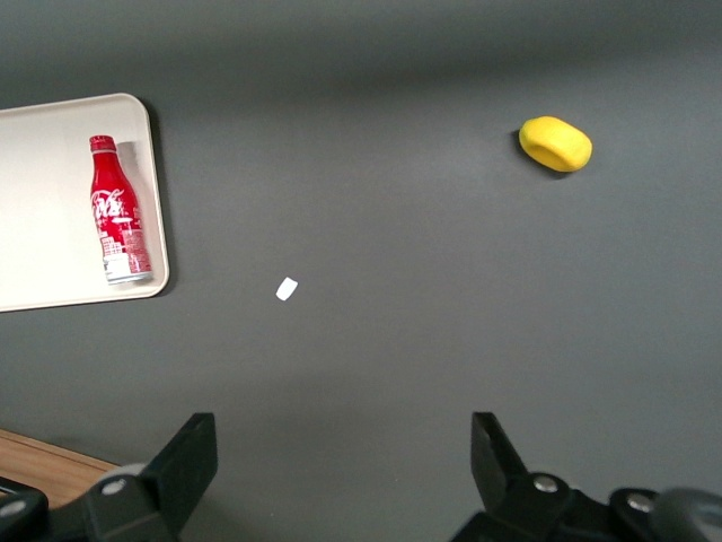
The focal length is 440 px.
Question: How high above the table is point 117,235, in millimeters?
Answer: 47 mm

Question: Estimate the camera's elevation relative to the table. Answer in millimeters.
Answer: 558 mm

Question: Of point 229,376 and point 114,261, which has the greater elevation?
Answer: Point 114,261

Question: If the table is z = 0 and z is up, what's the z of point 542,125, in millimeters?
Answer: 44 mm

